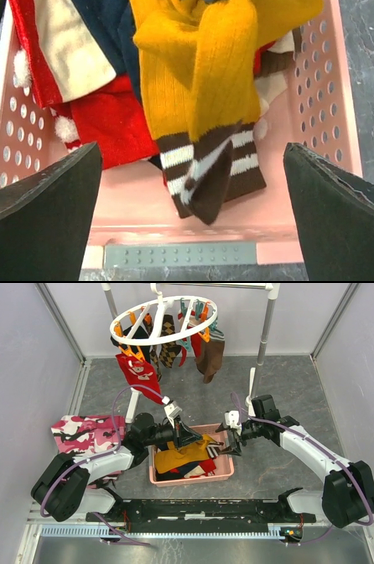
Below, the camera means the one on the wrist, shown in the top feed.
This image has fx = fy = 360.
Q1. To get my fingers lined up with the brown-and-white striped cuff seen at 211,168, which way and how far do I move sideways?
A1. Right: 9 millimeters.

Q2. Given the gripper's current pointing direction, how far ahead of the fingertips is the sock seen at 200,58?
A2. 16 millimeters.

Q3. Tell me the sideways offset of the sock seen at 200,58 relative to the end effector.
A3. Right: 3 millimeters.

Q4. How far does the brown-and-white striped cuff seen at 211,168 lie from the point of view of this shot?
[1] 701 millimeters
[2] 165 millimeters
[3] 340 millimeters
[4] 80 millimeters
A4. 2

